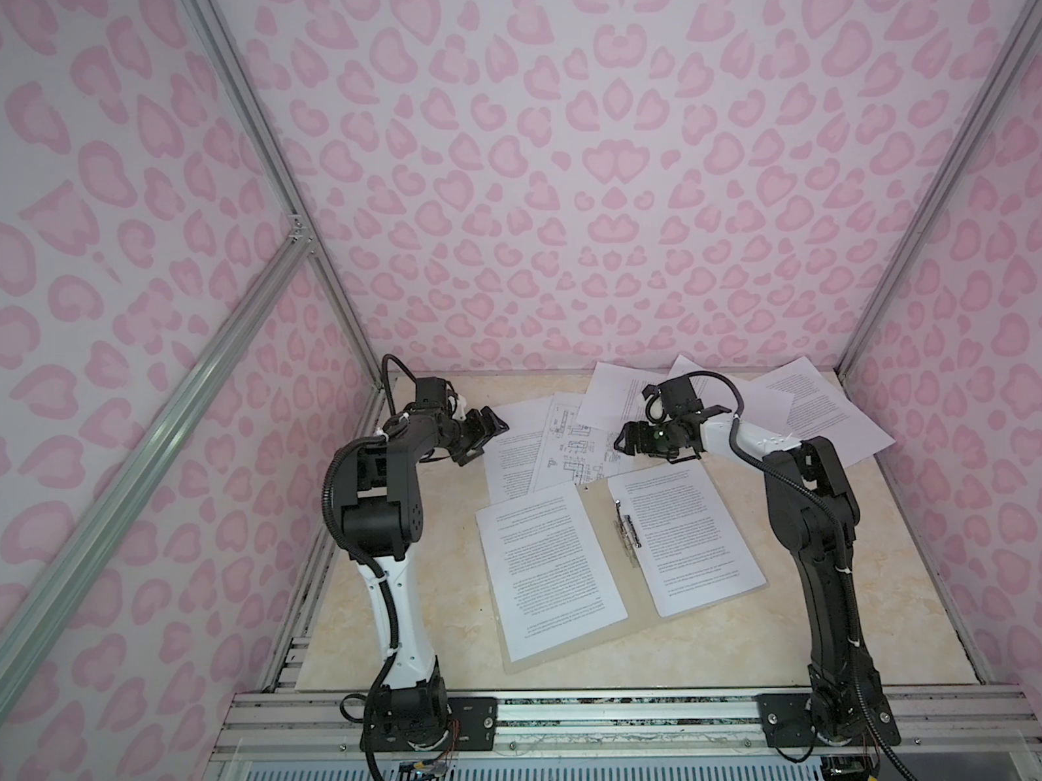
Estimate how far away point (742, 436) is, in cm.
70.0
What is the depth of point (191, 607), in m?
0.706
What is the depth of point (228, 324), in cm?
75.9
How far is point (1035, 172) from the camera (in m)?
0.743
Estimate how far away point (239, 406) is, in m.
0.807
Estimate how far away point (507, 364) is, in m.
1.263
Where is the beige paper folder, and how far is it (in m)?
(618, 549), 0.931 m
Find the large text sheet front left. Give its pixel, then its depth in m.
(553, 586), 0.887 m
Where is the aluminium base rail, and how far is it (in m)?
(591, 733), 0.744 m
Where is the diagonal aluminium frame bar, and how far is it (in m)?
(91, 543), 0.524 m
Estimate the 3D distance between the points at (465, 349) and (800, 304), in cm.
79.9
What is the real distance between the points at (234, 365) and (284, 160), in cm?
39.6
